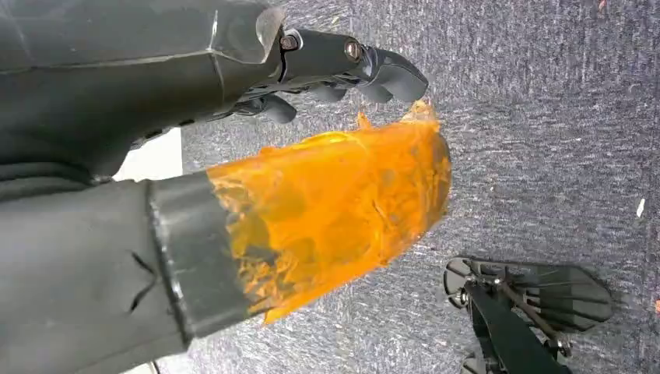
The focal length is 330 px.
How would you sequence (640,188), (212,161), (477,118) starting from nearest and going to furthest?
(640,188) → (477,118) → (212,161)

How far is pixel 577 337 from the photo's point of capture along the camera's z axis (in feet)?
1.646

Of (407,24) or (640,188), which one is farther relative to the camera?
(407,24)

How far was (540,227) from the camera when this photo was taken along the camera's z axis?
520 mm

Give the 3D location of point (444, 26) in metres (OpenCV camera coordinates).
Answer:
(0.195, -0.292, 0.595)

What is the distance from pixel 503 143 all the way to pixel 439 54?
19.9 centimetres

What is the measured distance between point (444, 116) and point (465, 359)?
455 millimetres

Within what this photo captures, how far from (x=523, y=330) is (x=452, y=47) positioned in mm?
469

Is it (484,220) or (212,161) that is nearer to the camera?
(484,220)

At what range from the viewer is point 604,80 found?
45.5 cm

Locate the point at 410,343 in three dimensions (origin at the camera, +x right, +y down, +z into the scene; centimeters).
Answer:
(15.8, 32.6, 70.1)

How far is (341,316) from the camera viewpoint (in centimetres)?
82.1

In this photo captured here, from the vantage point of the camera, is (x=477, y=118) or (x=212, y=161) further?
(x=212, y=161)

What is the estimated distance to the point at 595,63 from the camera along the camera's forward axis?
0.460 metres

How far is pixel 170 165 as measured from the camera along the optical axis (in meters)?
1.283

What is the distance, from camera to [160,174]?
1.325 meters

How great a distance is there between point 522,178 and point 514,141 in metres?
0.061

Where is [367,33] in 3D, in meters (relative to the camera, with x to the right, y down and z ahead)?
(0.067, -0.327, 0.698)

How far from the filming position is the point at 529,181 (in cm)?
52.5

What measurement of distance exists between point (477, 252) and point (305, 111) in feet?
1.668

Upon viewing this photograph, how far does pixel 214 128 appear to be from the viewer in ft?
3.605

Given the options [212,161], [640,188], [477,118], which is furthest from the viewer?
[212,161]

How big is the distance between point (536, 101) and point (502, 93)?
0.054 metres
